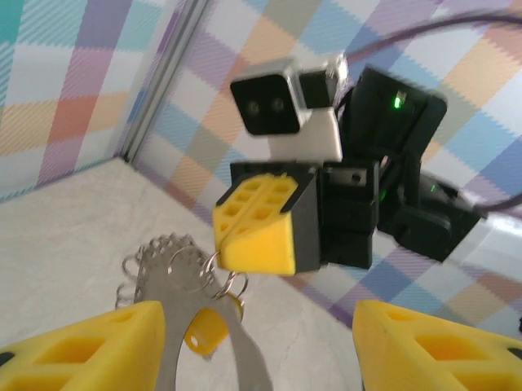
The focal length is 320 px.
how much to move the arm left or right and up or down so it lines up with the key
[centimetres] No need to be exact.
3 to the left; 7 down
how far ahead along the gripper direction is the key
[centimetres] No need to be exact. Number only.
6
